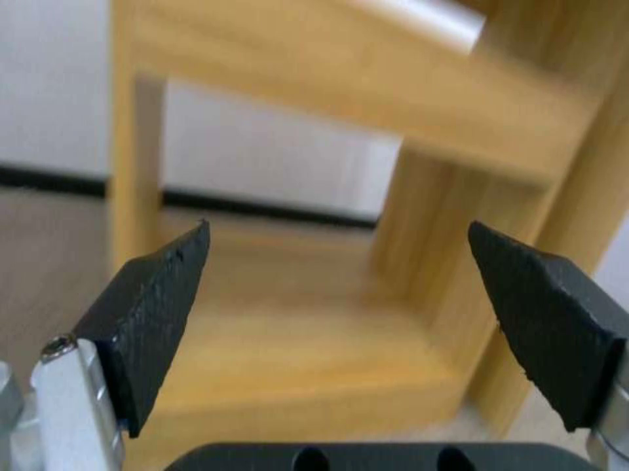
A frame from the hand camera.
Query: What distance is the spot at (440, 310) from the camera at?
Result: About 0.54 m.
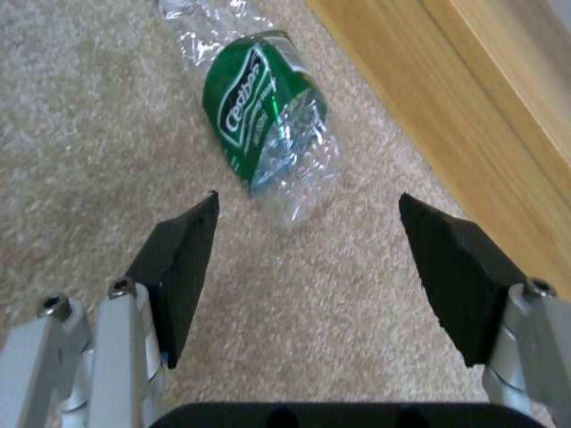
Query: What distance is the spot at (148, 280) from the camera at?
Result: About 0.08 m.
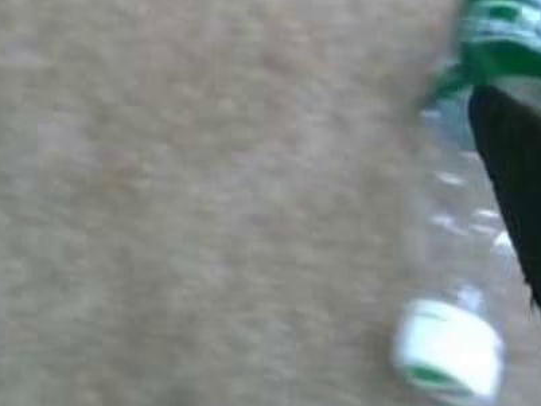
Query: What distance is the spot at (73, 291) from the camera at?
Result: About 0.27 m.
